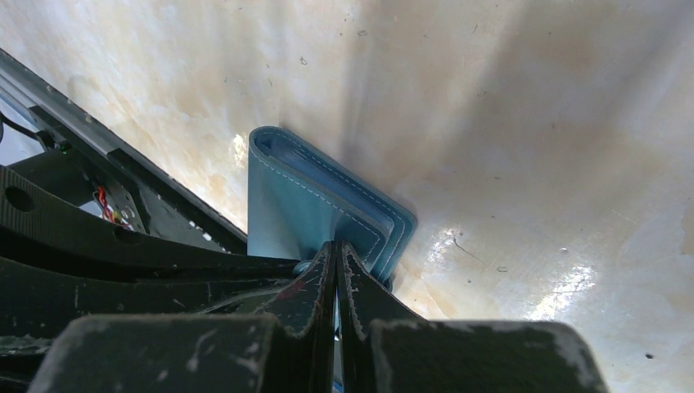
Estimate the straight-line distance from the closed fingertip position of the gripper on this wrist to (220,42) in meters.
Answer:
0.101

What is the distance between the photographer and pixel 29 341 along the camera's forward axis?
2.98 inches

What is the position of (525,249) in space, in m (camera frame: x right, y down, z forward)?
(0.058, 0.016, 0.114)

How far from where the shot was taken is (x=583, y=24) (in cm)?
7.6

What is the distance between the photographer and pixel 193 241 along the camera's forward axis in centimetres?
31.0

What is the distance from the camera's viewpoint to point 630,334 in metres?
0.107

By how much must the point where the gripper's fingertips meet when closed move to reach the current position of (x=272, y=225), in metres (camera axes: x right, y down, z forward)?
(-0.032, -0.008, 0.022)

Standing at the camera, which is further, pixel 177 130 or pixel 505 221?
pixel 177 130

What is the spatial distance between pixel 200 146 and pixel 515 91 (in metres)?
0.179

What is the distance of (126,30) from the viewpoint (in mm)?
194

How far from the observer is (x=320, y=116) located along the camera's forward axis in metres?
0.139

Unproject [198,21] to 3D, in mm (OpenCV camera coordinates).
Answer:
(-65, -77, 153)

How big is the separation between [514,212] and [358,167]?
59 mm

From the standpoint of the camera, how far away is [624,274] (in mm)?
99

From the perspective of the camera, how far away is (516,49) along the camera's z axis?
86mm

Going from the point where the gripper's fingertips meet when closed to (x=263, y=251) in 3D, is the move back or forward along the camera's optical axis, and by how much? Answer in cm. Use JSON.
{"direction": "forward", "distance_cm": 4.1}

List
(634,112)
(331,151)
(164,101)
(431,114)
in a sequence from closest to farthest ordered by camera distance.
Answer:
(634,112) → (431,114) → (331,151) → (164,101)

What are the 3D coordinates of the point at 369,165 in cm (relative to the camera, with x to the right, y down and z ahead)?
(0.8, -1.3, 13.6)

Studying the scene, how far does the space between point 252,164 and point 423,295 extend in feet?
0.311

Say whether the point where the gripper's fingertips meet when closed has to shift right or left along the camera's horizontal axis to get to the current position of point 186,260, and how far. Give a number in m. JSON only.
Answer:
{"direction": "left", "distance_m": 0.055}

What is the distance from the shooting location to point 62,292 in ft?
0.291

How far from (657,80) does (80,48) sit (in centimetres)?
31.5

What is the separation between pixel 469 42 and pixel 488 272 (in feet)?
0.259

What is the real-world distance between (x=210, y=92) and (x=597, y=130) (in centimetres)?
16.1

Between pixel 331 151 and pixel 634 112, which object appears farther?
pixel 331 151

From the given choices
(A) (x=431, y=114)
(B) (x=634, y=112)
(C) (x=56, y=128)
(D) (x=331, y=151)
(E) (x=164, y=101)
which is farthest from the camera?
(C) (x=56, y=128)

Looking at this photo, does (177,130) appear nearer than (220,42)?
No
